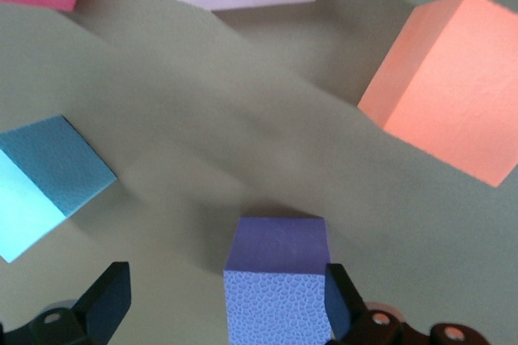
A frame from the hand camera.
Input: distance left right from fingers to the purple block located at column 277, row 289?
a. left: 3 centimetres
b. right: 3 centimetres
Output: b. right: 3 centimetres
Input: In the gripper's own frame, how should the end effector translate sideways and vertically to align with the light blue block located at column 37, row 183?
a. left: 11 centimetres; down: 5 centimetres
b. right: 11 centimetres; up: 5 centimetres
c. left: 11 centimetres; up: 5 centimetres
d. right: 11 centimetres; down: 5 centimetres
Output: c. left: 11 centimetres; up: 5 centimetres
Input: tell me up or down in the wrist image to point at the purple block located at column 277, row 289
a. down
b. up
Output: a. down
